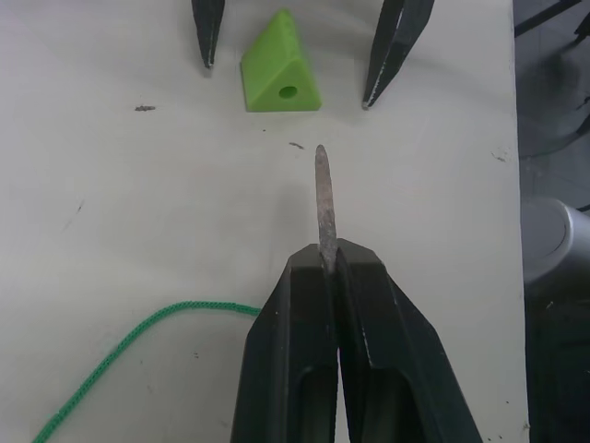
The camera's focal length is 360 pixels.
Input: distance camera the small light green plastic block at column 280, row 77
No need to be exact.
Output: around 14 cm
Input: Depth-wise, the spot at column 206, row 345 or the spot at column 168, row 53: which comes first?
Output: the spot at column 206, row 345
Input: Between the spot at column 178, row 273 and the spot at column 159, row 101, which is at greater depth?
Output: the spot at column 159, row 101
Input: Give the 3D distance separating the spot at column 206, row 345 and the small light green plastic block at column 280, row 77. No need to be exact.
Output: around 10 cm
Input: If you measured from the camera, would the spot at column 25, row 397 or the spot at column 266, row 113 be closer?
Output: the spot at column 25, row 397
